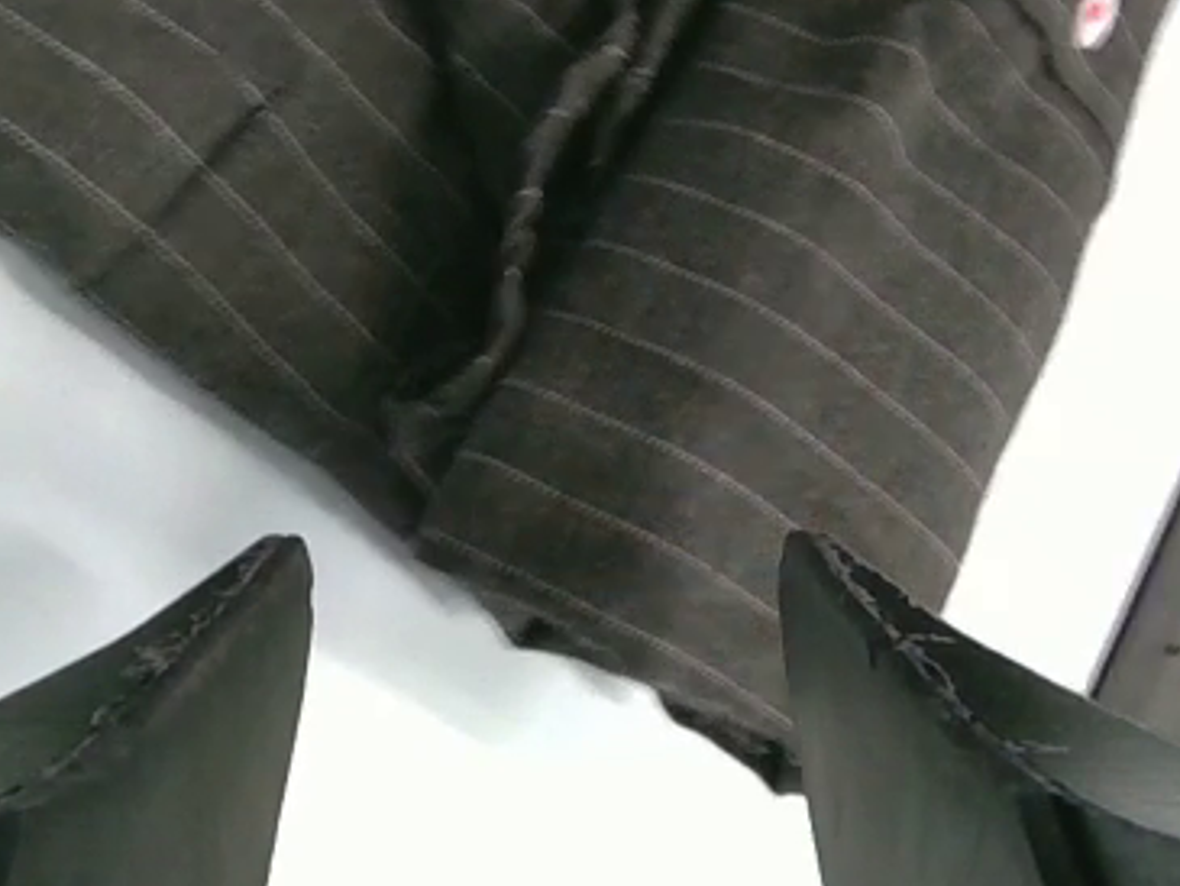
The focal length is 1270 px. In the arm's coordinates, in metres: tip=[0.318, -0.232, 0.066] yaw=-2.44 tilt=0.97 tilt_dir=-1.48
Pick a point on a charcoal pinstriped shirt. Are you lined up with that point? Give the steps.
Charcoal pinstriped shirt: pixel (567, 56)
Going straight down, the gripper lands at: (415, 527)
Offset right in the image ≈ 0.028 m
Offset up in the image ≈ 0.064 m
Image right, in the arm's axes = (cos(yaw), sin(yaw)) = (cos(-2.44), sin(-2.44)) = (-0.764, -0.645)
Image up, in the arm's axes = (-sin(yaw), cos(yaw)) = (0.645, -0.764)
Move = offset right · image right + offset up · image up = 0.028 · (-0.764, -0.645) + 0.064 · (0.645, -0.764) = (0.020, -0.067) m
Goal = tip + move = (0.318, -0.232) + (0.020, -0.067) = (0.338, -0.299) m
Length of the move = √(0.020² + (-0.067)²) = 0.070 m
Lined up (within 0.02 m)? 0.070 ≥ 0.02, so no
